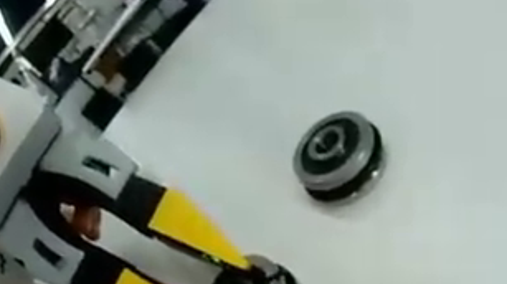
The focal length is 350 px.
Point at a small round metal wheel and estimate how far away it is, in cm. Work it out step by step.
Pixel: (339, 157)
Edge pixels: (305, 187), (374, 125)
Size in the image = sqrt((374 - 305)^2 + (187 - 125)^2) = 93 px
Actual size: about 4.1 cm
Distance = focal length * actual size / size in the image = 350 * 4.1 / 93 = 15.4 cm
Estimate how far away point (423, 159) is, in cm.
13.7
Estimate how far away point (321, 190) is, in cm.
15.2
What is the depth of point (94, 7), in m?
4.493
